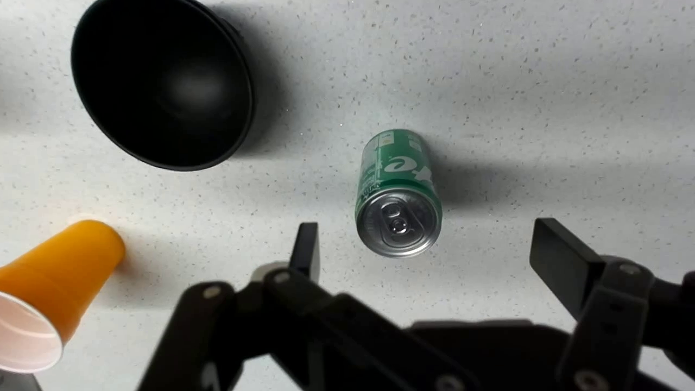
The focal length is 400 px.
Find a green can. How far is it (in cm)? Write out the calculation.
Position in the image: (399, 204)
Edges: (358, 193), (436, 193)
Size in the image = 436 - 358 = 78 px
Physical size: about 5.0 cm
Depth = focal length * physical size / size in the image = 400 * 5.0 / 78 = 25.6 cm
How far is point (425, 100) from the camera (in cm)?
31.6
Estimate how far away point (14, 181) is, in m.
0.38
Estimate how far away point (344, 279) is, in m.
0.41
